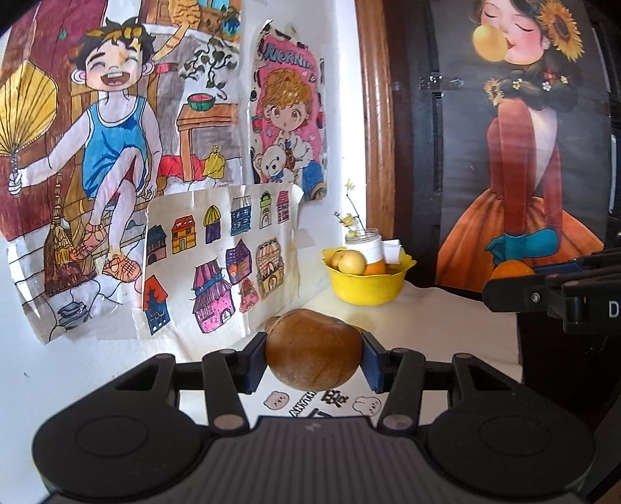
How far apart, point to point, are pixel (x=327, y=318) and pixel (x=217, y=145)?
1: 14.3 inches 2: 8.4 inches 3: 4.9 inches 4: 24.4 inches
1: 14.3 inches
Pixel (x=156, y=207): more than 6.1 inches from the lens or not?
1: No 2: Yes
2: Yes
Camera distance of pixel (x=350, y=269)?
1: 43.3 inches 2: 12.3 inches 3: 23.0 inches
3: 23.0 inches
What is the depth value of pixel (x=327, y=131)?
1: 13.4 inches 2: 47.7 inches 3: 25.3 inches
3: 25.3 inches
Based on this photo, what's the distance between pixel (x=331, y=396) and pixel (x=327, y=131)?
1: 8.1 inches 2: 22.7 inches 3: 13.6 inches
2: 22.7 inches
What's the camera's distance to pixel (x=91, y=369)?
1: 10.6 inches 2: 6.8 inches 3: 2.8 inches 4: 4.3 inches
1: 10.6 inches
